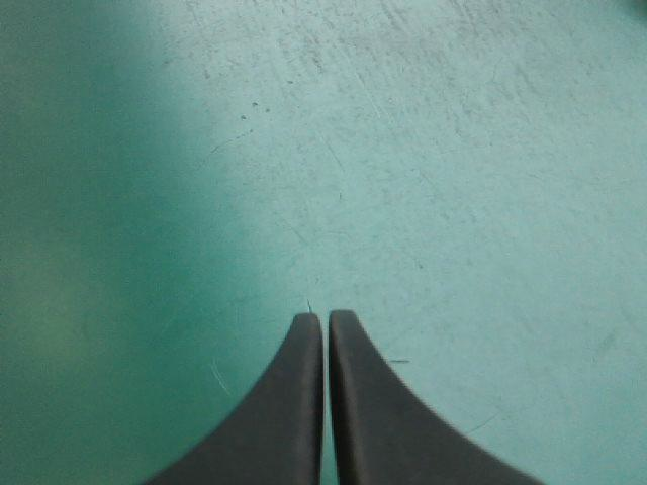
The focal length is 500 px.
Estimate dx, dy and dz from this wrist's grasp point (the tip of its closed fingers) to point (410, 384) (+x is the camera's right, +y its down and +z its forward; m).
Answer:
(0.042, 0.048, 0.118)

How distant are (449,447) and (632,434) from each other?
8.44 inches

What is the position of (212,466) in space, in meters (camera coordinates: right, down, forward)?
(-0.013, 0.031, 0.062)

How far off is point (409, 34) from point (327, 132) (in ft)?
0.36

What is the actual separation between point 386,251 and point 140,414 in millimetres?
146

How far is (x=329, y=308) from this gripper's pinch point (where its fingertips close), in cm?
13.8

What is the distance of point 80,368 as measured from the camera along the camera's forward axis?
24.3 cm

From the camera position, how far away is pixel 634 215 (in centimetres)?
28.5

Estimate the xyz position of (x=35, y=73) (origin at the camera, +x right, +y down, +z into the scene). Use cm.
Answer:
(-19.2, -9.8, 34.2)

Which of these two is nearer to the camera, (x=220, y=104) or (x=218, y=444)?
(x=218, y=444)

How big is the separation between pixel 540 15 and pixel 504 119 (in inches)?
4.29

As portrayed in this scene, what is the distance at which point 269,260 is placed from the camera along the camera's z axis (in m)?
0.27

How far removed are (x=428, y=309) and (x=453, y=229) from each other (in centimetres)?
5.1

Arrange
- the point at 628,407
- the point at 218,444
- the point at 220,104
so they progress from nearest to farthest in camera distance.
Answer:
the point at 218,444 < the point at 628,407 < the point at 220,104

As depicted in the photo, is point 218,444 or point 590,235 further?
point 590,235

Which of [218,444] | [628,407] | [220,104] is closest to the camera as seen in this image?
[218,444]

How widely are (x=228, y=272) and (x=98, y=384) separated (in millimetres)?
80

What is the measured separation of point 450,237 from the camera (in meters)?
0.28

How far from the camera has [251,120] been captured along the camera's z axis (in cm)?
32.3

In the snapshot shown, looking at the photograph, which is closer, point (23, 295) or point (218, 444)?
point (218, 444)

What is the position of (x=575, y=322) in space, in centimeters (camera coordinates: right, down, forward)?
(12.9, 5.3, 25.3)

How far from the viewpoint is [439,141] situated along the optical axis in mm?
314

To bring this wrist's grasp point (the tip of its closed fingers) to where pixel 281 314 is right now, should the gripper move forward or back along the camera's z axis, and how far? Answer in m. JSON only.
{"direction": "forward", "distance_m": 0.136}

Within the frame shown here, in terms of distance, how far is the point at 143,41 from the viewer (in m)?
0.36

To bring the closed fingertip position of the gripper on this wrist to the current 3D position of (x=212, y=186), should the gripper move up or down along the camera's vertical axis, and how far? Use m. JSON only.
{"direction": "up", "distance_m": 0.050}

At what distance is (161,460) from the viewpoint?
8.75 inches

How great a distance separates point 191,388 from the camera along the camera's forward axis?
237mm
